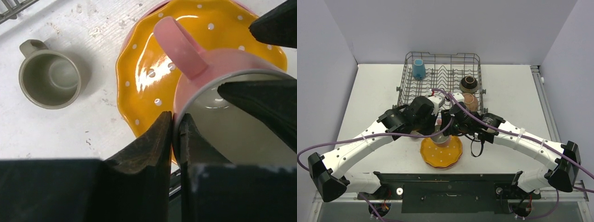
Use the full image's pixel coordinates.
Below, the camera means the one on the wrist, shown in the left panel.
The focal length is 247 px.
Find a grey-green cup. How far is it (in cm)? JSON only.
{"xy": [49, 79], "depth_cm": 30.9}
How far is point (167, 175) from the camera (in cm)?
8.9
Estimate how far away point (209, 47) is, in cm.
28.7
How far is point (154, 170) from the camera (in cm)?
6.6
